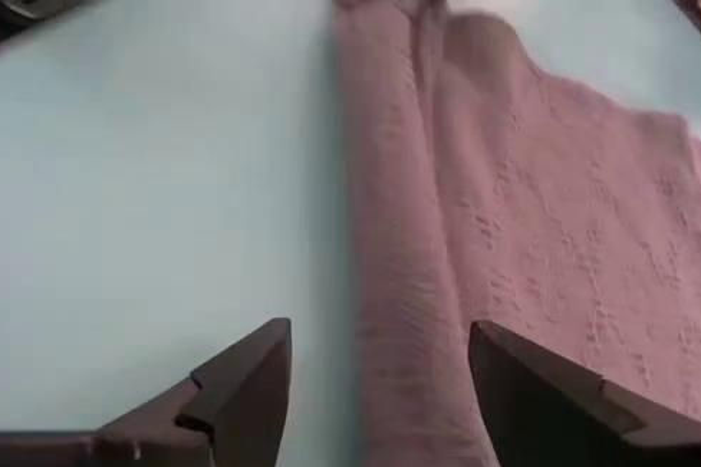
Left or right of the claw is the cloth near (556, 220)? Answer in a sentence.
To bring the tool in line with the cloth near (556, 220), nudge it right.

How far away along the pointing direction is the cloth near (556, 220) from the gripper fingertips? Answer in a sentence.
Only counting the approach direction, the cloth near (556, 220) is forward of the fingertip plane by 0.123 m.

